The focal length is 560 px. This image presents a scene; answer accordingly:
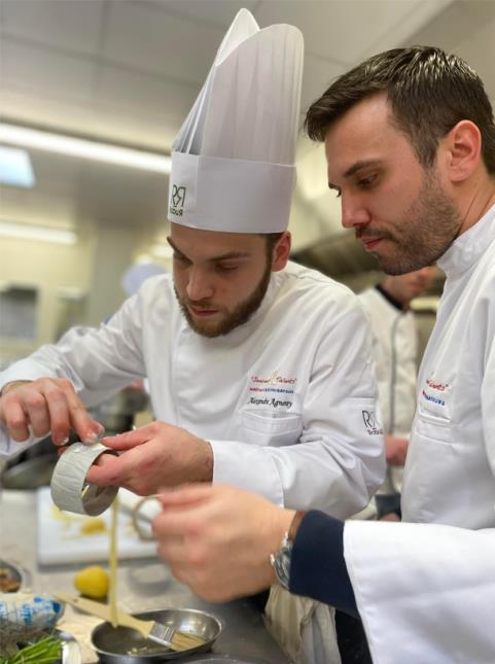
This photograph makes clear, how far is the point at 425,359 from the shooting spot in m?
0.94

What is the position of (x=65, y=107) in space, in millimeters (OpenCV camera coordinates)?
(-799, -984, 2477)

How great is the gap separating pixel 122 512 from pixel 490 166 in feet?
4.46

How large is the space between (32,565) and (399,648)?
41.8 inches

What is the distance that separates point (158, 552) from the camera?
60 cm

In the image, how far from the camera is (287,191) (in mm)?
1057

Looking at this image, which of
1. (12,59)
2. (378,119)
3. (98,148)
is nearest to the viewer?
(378,119)

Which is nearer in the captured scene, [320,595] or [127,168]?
[320,595]

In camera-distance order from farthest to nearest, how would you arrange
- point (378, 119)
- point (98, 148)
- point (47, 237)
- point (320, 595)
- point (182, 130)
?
point (47, 237) > point (98, 148) > point (182, 130) > point (378, 119) > point (320, 595)

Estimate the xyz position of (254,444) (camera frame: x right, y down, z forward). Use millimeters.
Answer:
(13, 203, 1023)

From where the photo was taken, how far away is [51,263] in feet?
25.3

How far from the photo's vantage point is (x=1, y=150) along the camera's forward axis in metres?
3.70

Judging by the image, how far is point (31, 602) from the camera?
93cm

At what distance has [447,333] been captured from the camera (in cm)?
85

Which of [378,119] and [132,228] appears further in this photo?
[132,228]

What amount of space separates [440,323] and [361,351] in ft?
0.58

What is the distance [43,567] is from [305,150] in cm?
112

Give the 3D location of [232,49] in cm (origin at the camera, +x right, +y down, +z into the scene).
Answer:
(-3, -46, 92)

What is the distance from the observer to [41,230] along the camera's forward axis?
258 inches

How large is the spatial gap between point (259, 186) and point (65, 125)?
2.01 meters

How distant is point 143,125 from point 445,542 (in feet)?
6.36

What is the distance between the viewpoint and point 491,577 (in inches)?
21.7
